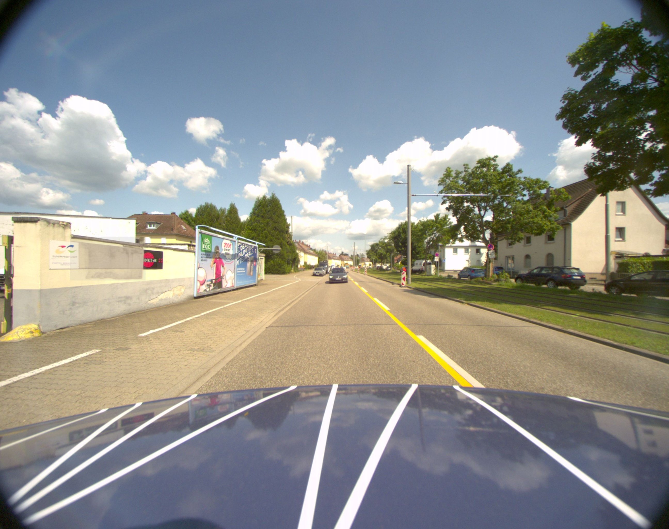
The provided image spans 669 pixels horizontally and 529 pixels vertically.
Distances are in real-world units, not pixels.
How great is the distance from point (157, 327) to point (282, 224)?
34.4m

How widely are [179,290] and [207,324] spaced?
3431 mm

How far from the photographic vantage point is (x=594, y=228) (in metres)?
26.5

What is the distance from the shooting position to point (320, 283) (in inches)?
946

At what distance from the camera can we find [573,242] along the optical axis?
2656cm

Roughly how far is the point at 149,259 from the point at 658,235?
153ft

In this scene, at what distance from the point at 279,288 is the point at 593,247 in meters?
34.7

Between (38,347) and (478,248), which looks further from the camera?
(478,248)

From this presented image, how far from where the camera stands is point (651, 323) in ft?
23.4

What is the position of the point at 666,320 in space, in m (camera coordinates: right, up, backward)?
(10.47, -1.68, -7.44)

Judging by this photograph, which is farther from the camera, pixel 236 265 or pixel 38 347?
pixel 236 265

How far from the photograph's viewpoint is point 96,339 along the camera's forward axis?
4995 millimetres

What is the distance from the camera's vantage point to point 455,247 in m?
57.4

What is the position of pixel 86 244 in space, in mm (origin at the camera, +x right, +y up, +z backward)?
(-5882, 526, -5552)

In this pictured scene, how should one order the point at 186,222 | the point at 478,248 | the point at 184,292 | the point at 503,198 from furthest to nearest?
the point at 478,248
the point at 186,222
the point at 503,198
the point at 184,292

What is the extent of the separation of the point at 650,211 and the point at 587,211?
23.1ft

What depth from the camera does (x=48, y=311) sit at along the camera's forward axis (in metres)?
4.84

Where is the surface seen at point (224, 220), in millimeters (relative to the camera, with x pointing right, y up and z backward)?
(-25791, 10722, -54224)

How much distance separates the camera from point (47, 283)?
4.82 m

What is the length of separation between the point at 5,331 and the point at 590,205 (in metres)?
43.1

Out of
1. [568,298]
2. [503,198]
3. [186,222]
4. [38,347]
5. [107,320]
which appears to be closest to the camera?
[38,347]

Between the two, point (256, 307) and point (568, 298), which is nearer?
point (256, 307)

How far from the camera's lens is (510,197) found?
21.2 m
